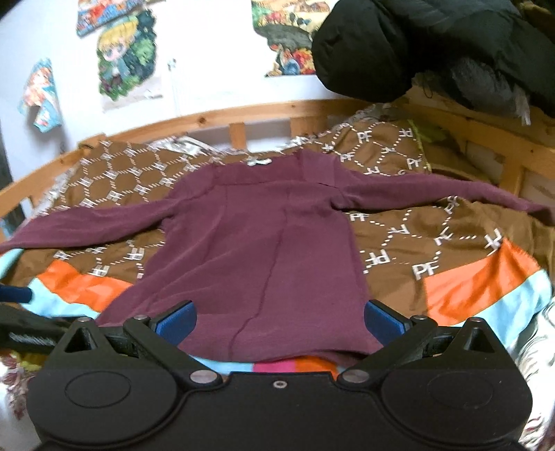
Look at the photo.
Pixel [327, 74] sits 20 inches from the camera.
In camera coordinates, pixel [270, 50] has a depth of 26 inches.
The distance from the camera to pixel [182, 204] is 21 inches.
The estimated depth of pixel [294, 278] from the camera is 13 inches.
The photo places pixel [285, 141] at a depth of 31 inches.
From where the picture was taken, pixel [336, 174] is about 20 inches away.
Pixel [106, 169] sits 22 inches from the camera.
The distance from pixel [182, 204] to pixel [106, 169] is 11 inches.
